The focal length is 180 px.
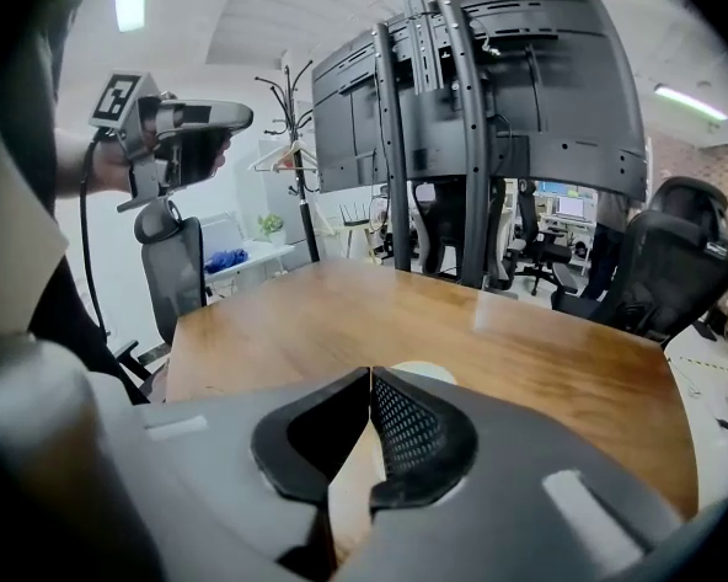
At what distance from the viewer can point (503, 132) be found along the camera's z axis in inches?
11.05

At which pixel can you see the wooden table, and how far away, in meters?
(349, 313), 0.361 meters

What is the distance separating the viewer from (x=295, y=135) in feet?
2.306

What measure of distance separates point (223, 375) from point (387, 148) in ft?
1.896

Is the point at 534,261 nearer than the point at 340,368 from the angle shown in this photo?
No

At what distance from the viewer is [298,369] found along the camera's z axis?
0.247 metres

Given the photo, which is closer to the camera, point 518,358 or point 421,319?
point 518,358

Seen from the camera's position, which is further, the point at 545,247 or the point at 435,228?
the point at 545,247

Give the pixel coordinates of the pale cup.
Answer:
(426, 373)

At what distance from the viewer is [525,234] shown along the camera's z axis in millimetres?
1386

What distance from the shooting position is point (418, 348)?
0.254m

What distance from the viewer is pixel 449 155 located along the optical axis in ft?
1.222

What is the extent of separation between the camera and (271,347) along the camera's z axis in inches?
11.54

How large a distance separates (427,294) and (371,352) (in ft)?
0.631

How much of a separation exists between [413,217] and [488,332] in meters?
0.953

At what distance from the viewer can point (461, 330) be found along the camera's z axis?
0.887 feet

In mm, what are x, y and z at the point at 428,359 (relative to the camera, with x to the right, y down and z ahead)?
(86, 94, 234)

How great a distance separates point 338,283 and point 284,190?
1.157 metres

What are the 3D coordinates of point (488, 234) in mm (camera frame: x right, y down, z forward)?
(577, -261, 732)
